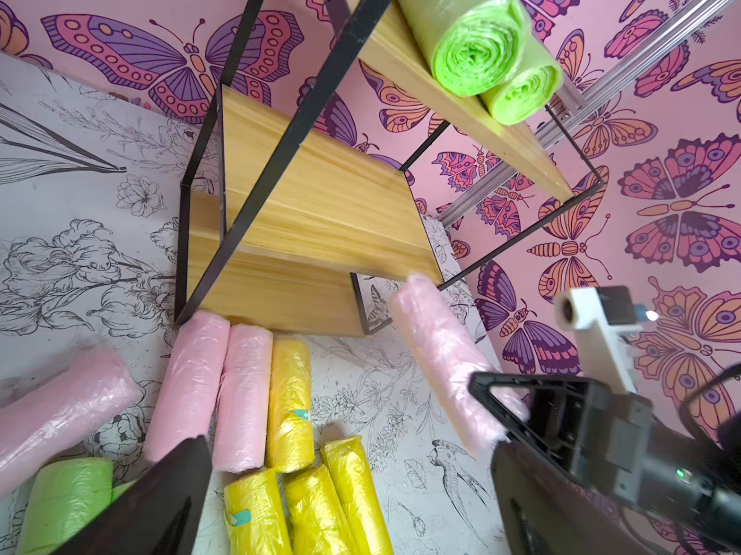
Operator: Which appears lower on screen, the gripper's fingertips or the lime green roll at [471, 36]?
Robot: the gripper's fingertips
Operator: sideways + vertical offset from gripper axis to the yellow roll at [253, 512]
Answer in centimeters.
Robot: left 9.2; down 22.5
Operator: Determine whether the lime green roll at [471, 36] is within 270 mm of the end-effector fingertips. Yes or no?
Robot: yes
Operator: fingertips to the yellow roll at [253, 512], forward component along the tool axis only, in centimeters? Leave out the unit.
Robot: 10.8
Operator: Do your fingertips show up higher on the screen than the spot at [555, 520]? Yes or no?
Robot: yes
